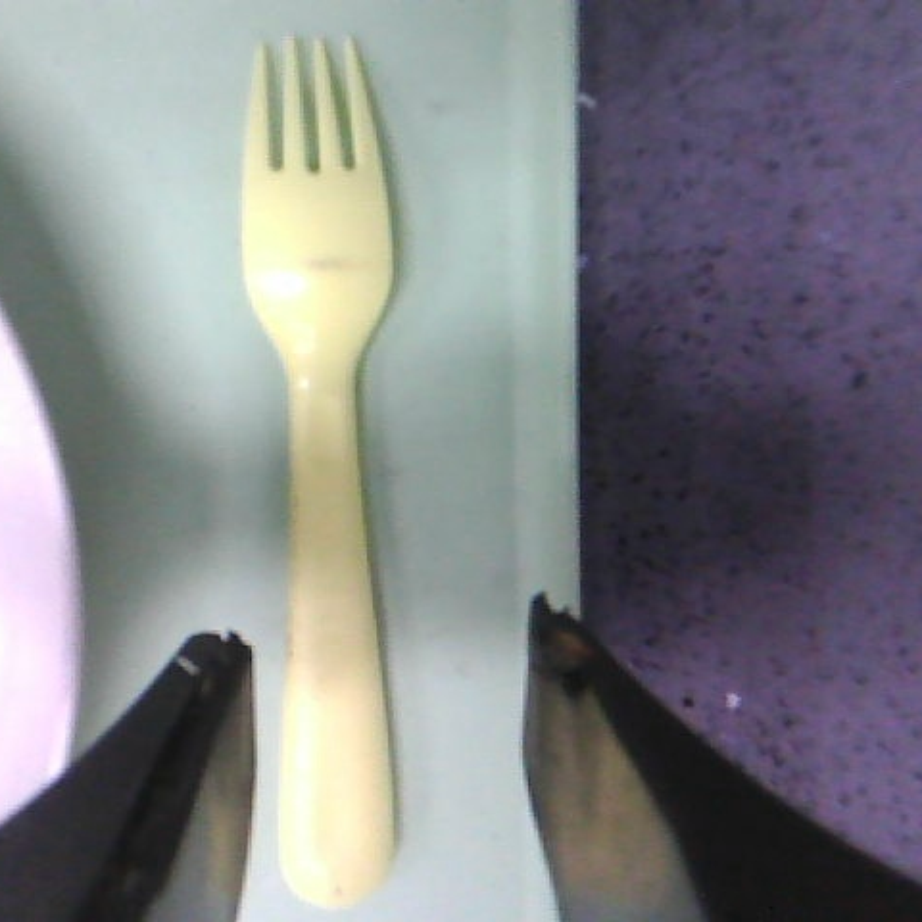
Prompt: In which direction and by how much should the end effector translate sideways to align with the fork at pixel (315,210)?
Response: For the fork at pixel (315,210): 1.2cm to the left.

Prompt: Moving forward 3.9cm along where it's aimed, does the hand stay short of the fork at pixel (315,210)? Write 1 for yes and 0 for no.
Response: 1

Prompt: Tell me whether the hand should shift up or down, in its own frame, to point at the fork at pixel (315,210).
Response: In the gripper's own frame, the vertical direction toward the fork at pixel (315,210) is up.

